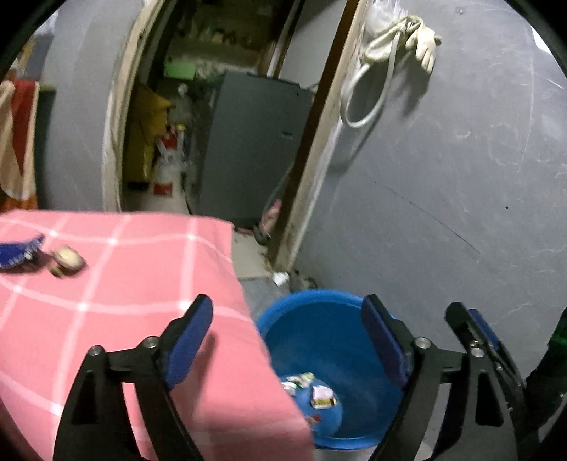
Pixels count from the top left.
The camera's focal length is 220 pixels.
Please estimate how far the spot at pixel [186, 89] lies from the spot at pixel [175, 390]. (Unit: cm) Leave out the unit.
164.0
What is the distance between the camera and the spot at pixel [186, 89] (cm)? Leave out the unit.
112.6
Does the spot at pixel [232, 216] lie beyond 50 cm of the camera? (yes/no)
yes
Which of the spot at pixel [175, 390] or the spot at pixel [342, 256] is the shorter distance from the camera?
spot at pixel [175, 390]
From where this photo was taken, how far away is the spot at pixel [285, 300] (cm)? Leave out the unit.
33.4
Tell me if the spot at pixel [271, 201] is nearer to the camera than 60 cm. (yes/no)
no
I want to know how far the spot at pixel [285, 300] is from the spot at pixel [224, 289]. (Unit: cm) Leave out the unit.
16.0
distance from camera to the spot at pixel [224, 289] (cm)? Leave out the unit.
19.5
